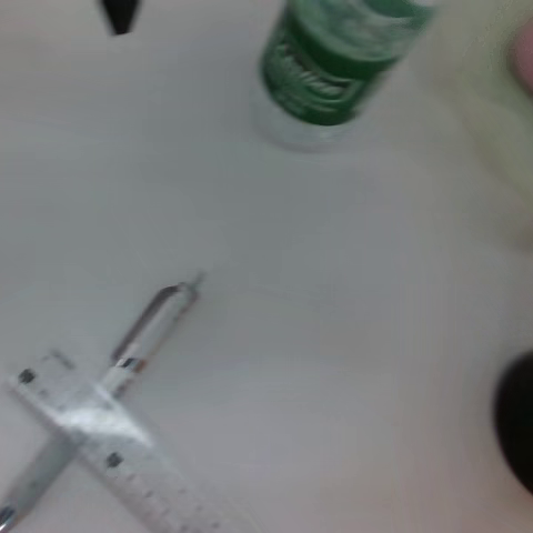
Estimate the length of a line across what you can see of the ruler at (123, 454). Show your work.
True span ≈ 2.8 cm
Edges: (99, 478), (147, 431)
Span in the image = √((147 - 99)² + (478 - 431)²) = 67 px
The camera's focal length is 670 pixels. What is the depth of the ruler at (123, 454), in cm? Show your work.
Distance = focal length · true span / span in the image = 670 · 2.8 / 67 = 28.0 cm
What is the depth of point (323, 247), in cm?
34.4
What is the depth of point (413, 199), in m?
0.37
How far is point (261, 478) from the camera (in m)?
0.30
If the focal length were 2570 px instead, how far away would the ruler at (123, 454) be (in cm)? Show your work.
Distance = focal length · true span / span in the image = 2570 · 2.8 / 67 = 107.4 cm
